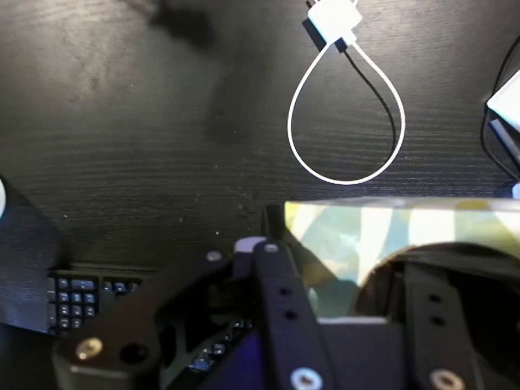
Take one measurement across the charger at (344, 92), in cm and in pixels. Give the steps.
Real span ≈ 12.1 cm
Edges: (294, 92), (397, 92)
Span in the image = 397 - 294 = 103 px
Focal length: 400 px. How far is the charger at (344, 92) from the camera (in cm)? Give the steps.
Depth = focal length × real span / span in the image = 400 × 12.1 / 103 = 47.0 cm
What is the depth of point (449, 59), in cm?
46.3
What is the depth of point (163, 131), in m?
0.527
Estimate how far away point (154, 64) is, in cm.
51.1
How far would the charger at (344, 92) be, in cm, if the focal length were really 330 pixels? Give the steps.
Depth = focal length × real span / span in the image = 330 × 12.1 / 103 = 38.8 cm
